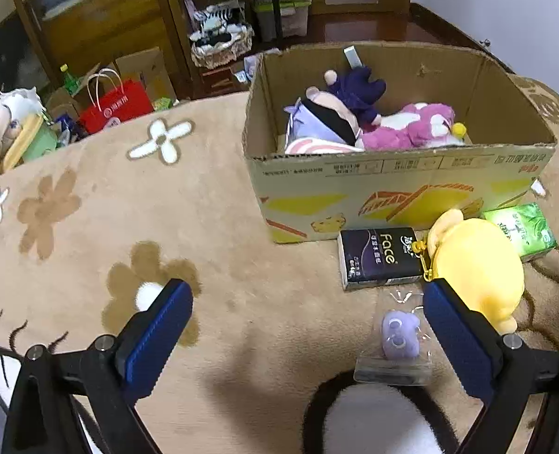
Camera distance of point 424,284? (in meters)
0.214 m

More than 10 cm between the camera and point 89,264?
yes

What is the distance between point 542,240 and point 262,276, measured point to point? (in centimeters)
26.0 cm

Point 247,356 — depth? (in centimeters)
21.1 cm

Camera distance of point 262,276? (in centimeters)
24.3 cm

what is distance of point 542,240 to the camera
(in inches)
7.1 in

